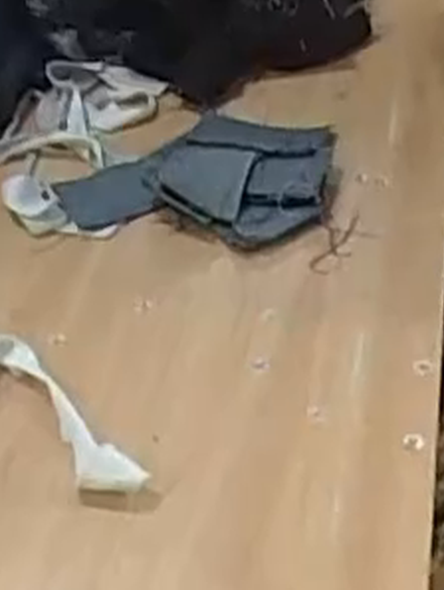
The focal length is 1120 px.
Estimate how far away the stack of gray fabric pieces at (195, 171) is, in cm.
87.0
